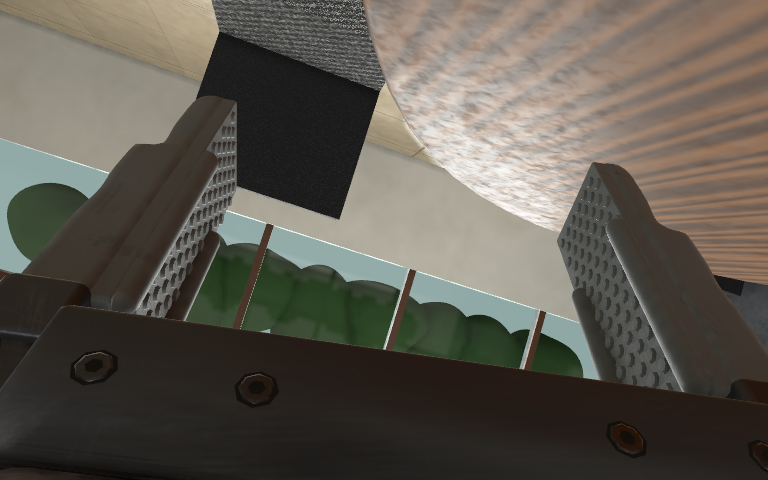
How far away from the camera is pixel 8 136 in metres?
3.783

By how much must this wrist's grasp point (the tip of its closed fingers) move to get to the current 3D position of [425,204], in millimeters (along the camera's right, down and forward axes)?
(322, -264, 4178)

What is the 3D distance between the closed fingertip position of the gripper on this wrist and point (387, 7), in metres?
0.595

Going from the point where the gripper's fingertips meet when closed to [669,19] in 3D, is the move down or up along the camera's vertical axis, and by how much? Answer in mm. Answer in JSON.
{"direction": "up", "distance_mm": 200}

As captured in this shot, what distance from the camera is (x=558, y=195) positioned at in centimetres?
129.8

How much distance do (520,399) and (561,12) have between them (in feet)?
1.981

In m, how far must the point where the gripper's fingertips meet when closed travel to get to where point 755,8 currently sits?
0.505

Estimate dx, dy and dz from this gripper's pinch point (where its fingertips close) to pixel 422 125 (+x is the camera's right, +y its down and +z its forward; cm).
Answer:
(7.0, -21.1, 94.1)

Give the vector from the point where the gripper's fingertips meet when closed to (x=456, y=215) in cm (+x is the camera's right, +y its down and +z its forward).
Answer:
(57.4, -17.8, 422.4)

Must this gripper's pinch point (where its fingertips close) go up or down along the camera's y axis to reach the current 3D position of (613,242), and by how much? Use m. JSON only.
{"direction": "down", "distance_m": 0.018}

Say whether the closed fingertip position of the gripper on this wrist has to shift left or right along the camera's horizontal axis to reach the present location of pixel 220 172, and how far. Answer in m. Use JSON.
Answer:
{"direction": "left", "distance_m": 0.047}

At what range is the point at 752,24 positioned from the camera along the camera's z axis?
51.0 cm

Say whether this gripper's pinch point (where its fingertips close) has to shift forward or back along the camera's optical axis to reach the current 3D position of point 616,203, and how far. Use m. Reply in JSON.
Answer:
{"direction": "back", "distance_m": 0.022}

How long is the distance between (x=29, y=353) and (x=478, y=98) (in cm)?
87.0

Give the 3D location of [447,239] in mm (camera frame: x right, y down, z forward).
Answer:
(507, -4, 4355)

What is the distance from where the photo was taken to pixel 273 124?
1.550 m

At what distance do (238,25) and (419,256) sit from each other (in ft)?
9.896

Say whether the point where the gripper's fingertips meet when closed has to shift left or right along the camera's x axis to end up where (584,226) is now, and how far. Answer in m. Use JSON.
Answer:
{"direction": "right", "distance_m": 0.046}

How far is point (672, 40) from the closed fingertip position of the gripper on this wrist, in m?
0.547

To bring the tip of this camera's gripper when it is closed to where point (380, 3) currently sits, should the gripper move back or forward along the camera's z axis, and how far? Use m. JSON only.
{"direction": "forward", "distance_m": 0.525}
